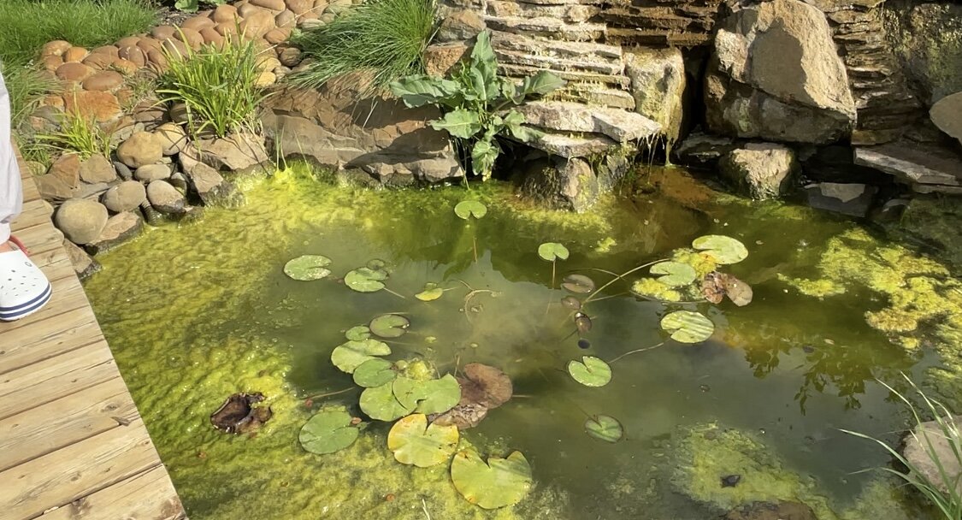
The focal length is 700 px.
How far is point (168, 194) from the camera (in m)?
3.246
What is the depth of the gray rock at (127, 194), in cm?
318.9
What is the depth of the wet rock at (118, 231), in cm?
311.9
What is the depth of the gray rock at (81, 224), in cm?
301.4
